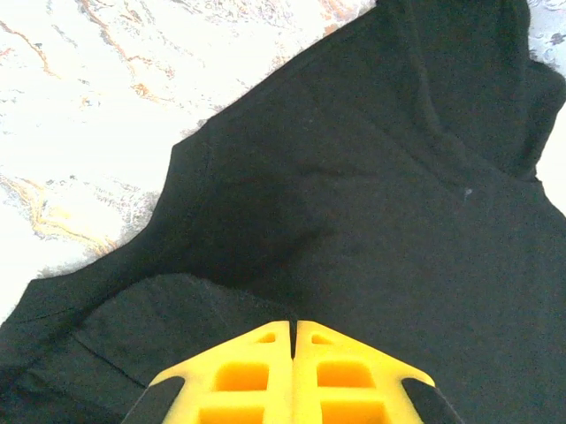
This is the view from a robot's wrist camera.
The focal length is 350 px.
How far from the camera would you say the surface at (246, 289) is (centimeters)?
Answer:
24.9 cm.
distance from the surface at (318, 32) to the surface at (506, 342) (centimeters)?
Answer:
32.7 cm.
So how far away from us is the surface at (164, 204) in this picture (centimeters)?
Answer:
23.2 cm.
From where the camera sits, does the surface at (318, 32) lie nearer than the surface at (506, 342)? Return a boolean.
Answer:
True
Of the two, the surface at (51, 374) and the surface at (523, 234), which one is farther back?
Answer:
The surface at (523, 234).
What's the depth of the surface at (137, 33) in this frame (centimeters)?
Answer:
22.4 cm.
